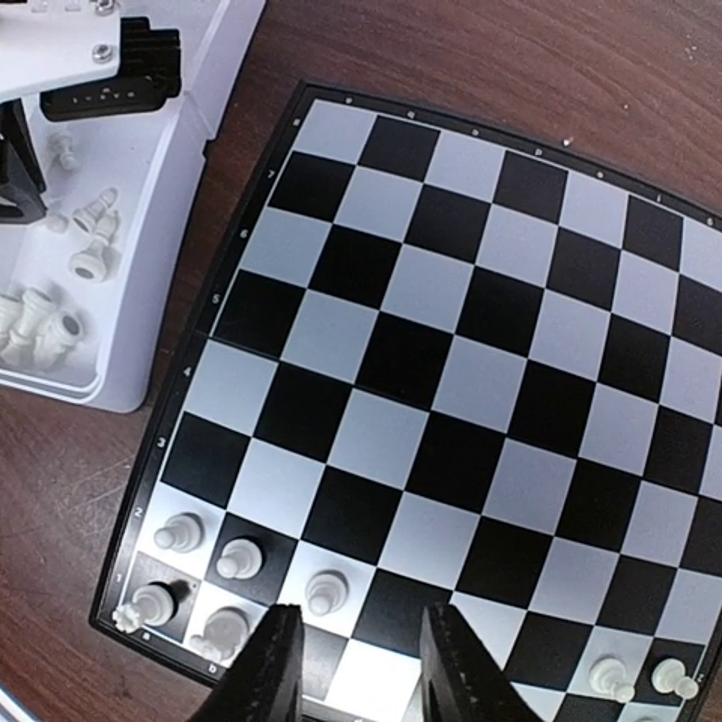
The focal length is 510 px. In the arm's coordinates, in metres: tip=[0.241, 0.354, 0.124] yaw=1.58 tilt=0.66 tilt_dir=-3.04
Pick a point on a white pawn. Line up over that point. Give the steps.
White pawn: at (241, 563)
Where the gripper would land: (379, 560)
Error right in the image ≈ -0.051 m
Error up in the image ≈ -0.001 m
Image right, in the arm's axes = (cos(yaw), sin(yaw)) = (cos(1.58), sin(1.58)) = (-0.009, 1.000)
Image up, in the arm's axes = (-sin(yaw), cos(yaw)) = (-1.000, -0.009)
Move = error right × image right + error up × image up = -0.051 × (-0.009, 1.000) + (-0.001) × (-1.000, -0.009) = (0.001, -0.051) m
New position = tip + move = (0.241, 0.354) + (0.001, -0.051) = (0.242, 0.303) m
Length of the move = √(0.001² + (-0.051)²) = 0.051 m
Already lined up (within 0.02 m)? 0.051 ≥ 0.02, so no
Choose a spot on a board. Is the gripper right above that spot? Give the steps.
Board: at (477, 375)
Where the gripper would land: (379, 560)
Error right in the image ≈ 0.040 m
Error up in the image ≈ 0.071 m
Image right, in the arm's axes = (cos(yaw), sin(yaw)) = (cos(1.58), sin(1.58)) = (-0.009, 1.000)
Image up, in the arm's axes = (-sin(yaw), cos(yaw)) = (-1.000, -0.009)
Move = error right × image right + error up × image up = 0.040 × (-0.009, 1.000) + 0.071 × (-1.000, -0.009) = (-0.071, 0.039) m
New position = tip + move = (0.241, 0.354) + (-0.071, 0.039) = (0.170, 0.393) m
Length of the move = √((-0.071)² + 0.039²) = 0.081 m
Lined up (within 0.02 m)? 0.081 ≥ 0.02, so no
